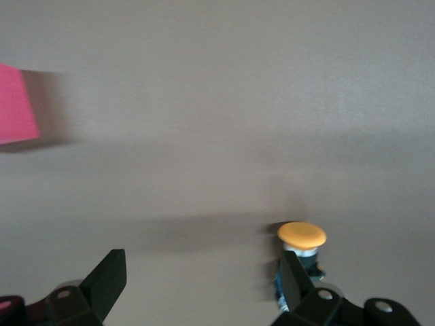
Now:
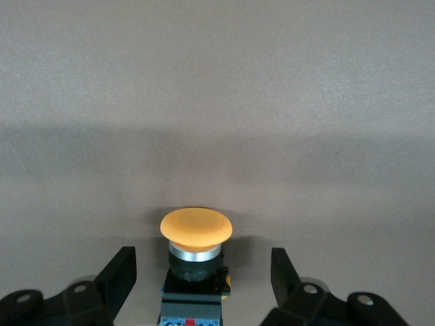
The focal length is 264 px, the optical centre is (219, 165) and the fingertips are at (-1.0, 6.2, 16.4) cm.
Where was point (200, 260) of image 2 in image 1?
[306, 256]
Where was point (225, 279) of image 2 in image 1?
[318, 268]
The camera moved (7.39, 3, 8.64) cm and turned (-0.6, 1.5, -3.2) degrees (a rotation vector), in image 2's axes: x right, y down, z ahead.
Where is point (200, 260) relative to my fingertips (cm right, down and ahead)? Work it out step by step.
Same point in image 1: (306, 256)
Lens distortion: small
Without the rotation = (306, 256) rotated by (0.6, -1.5, 3.2) degrees = (293, 257)
Shift in x = 293 − 200 = 93 px
Pixels from centre = 293 − 219 = 74 px
Depth = (focal length × move right − pixels from centre × move ahead) / shift = (264 × 7.39 − 74 × 8.64) / 93 = (1950.96 − 639.36) / 93 = 1311.6 / 93 = 14.1 cm
Right of the camera = (x − centre x) × depth / focal length = (200 − 219) × 14.1 / 264 = -1.0 cm
Down from the camera = (y − centre y) × depth / focal length = (260 − 165) × 14.1 / 264 = 5.1 cm
From the fingertips = (right, down, depth) − fingertips = (-1.0, 5.1, 14.1) − (-1.0, 6.2, 16.4) = (0.0, -1.1, -2.3) cm
Would the fingertips close on that exact spot? maybe
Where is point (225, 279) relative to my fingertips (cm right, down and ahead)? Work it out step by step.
Same point in image 1: (318, 268)
Lens distortion: small
Without the rotation = (318, 268) rotated by (0.6, -1.5, 3.2) degrees = (304, 269)
Shift in x = 304 − 225 = 79 px
Pixels from centre = 304 − 219 = 85 px
Depth = (focal length × move right − pixels from centre × move ahead) / shift = (264 × 7.39 − 85 × 8.64) / 79 = (1950.96 − 734.4) / 79 = 1216.56 / 79 = 15.4 cm
Right of the camera = (x − centre x) × depth / focal length = (225 − 219) × 15.4 / 264 = 0.4 cm
Down from the camera = (y − centre y) × depth / focal length = (279 − 165) × 15.4 / 264 = 6.7 cm
From the fingertips = (right, down, depth) − fingertips = (0.4, 6.7, 15.4) − (-1.0, 6.2, 16.4) = (1.4, 0.5, -1.0) cm
Would the fingertips close on that exact spot? yes
